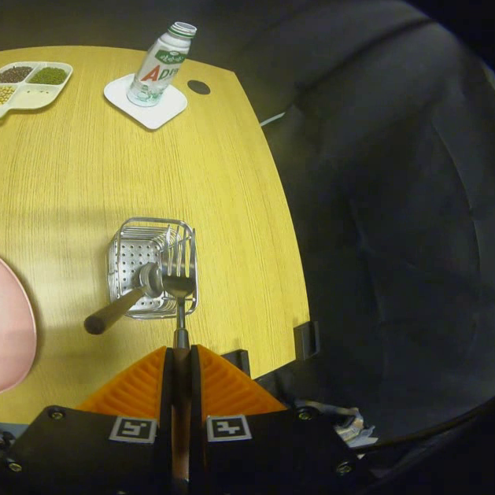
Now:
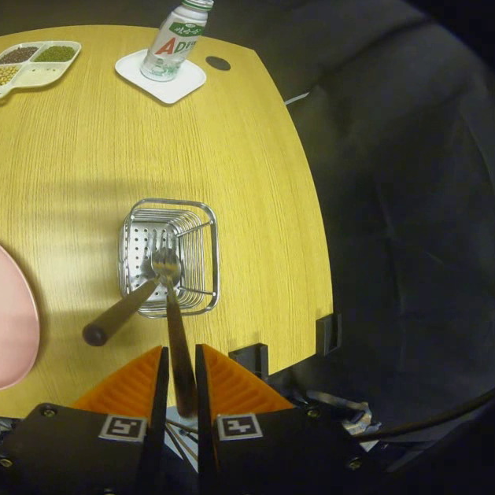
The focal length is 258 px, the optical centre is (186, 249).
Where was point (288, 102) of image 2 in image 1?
[263, 124]
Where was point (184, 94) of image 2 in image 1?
[166, 120]
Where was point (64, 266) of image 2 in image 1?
[57, 278]
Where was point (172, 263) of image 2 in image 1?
[156, 275]
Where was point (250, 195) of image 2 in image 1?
[226, 213]
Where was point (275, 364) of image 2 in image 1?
[256, 369]
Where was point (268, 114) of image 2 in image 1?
[244, 136]
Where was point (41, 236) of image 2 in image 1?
[36, 250]
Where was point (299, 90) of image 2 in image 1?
[274, 111]
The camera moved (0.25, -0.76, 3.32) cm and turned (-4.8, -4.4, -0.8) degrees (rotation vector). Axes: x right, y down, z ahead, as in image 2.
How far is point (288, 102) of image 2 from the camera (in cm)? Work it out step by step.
Same point in image 1: (263, 124)
Lens distortion: too large to triangulate
Depth by eye ≈ 64.4 cm
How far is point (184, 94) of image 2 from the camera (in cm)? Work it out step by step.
Same point in image 1: (166, 120)
Lens distortion: too large to triangulate
Depth by eye ≈ 35.3 cm
